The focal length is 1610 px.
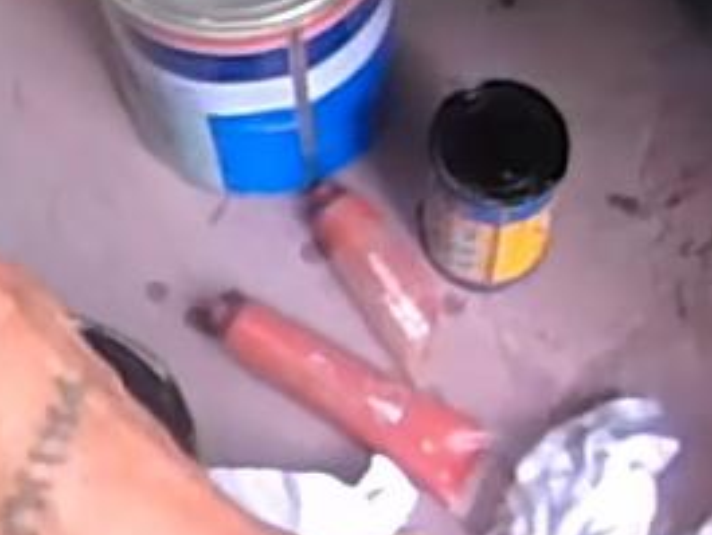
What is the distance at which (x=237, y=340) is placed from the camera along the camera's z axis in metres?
0.88

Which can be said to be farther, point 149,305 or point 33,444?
point 149,305

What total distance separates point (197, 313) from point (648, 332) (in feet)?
0.83

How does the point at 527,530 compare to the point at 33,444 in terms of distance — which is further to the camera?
the point at 527,530

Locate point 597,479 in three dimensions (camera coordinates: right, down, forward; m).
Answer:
(0.125, 0.110, 0.839)

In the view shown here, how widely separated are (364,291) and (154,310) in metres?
0.12

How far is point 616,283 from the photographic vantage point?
91.9 centimetres

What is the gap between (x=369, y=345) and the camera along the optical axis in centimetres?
90.1

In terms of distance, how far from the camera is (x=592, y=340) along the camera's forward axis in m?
0.91

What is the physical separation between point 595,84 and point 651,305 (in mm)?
131

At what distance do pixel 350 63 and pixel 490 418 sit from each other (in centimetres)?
21.4

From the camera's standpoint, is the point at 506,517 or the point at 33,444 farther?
the point at 506,517

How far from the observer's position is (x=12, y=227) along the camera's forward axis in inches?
38.90

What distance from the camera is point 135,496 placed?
1.120 ft

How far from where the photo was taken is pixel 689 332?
909 mm

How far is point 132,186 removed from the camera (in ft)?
3.15

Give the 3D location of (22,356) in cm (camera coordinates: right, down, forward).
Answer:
(-6.8, 1.8, 32.9)

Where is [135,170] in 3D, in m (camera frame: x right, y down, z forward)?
(-0.132, -0.058, 0.965)

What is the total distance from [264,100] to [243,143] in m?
0.04

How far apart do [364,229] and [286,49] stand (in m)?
0.15

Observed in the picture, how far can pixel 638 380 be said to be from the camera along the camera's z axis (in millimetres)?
906
